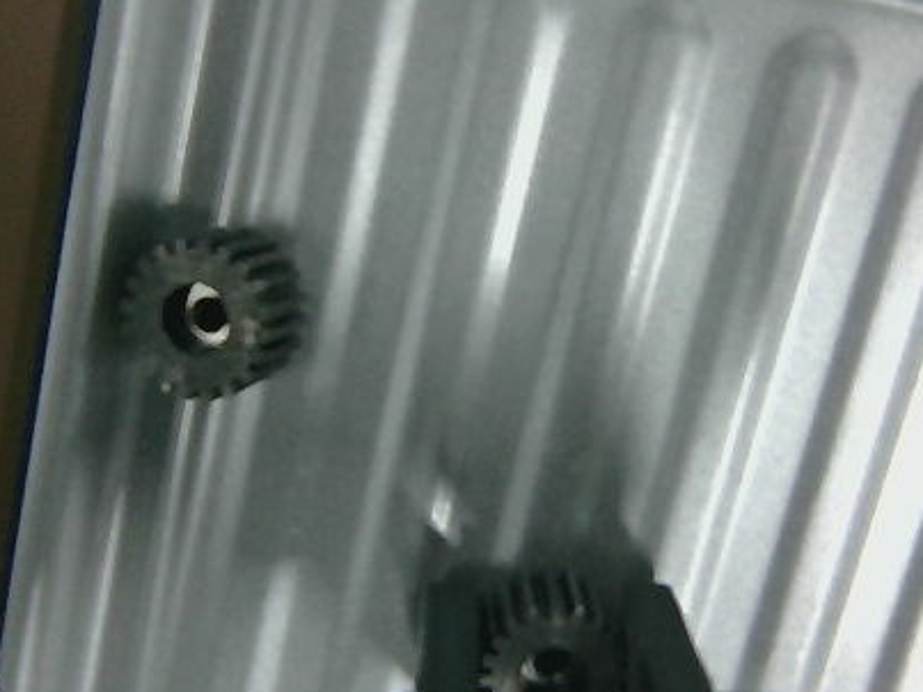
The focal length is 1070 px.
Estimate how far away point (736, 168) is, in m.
0.145
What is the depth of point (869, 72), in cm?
14.3
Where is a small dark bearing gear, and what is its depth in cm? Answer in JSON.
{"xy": [214, 303], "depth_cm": 14.0}
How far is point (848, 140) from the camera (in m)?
0.144
